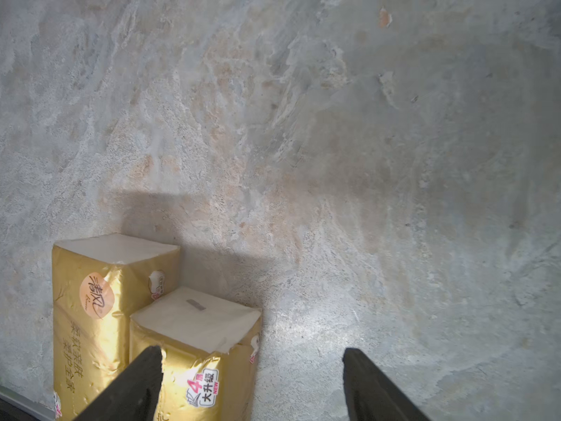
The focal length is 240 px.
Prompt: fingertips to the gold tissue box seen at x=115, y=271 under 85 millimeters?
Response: no

